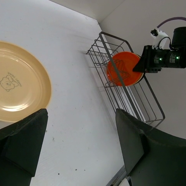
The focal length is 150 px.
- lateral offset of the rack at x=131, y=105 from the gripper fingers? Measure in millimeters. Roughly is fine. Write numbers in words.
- right one hundred fifty-eight millimetres
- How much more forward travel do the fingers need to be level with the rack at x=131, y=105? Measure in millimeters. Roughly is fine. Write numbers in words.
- two hundred eight millimetres
